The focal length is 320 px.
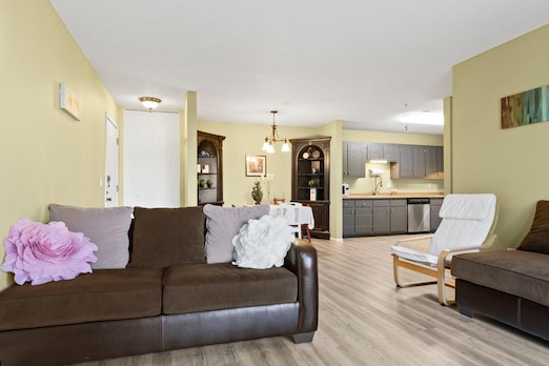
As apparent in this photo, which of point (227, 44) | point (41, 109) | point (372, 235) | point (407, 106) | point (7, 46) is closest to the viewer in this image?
point (7, 46)

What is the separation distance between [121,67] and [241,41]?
1.71 metres

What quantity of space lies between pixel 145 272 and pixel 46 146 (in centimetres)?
130

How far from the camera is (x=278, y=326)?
2.16 metres

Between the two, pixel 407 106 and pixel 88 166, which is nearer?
pixel 88 166

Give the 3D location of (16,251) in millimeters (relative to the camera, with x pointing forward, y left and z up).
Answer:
(1930, 1550, -416)

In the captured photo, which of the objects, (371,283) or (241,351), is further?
(371,283)

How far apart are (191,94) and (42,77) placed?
2.55 m

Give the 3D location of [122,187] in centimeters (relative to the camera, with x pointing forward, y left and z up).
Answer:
(594, 280, -9)

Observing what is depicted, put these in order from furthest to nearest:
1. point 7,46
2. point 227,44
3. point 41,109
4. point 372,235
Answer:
point 372,235 > point 227,44 > point 41,109 > point 7,46

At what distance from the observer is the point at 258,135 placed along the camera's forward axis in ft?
24.1

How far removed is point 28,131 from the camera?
2.21m

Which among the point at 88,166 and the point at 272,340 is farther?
the point at 88,166

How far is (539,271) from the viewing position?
85.2 inches

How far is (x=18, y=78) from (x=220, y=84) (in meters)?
2.73

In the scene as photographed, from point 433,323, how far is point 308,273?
1.23 meters

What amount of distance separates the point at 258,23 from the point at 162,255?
2.15 meters

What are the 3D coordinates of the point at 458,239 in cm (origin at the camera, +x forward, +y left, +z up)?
(329, -191, -59)

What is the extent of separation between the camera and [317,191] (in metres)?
7.46

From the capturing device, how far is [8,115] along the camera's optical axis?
195 centimetres

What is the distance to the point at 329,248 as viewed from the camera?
593 cm

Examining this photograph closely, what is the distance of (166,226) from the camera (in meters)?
2.60

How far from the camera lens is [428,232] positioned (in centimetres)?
776
